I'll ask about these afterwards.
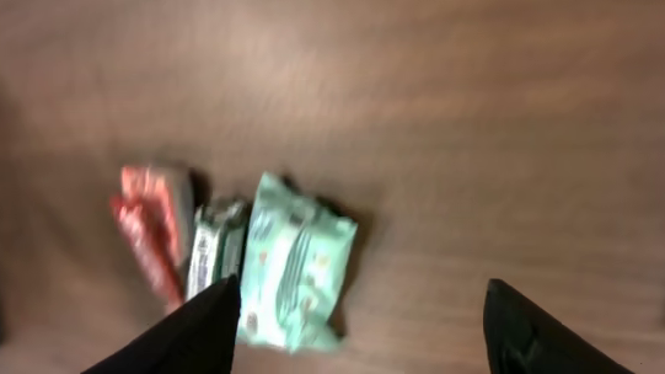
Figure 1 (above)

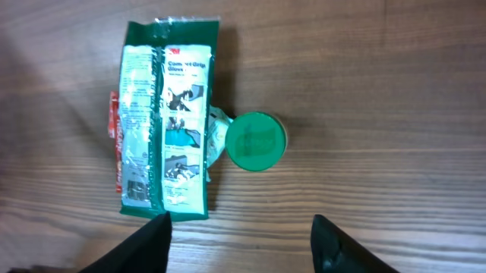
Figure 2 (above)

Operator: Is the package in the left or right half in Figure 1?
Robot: left
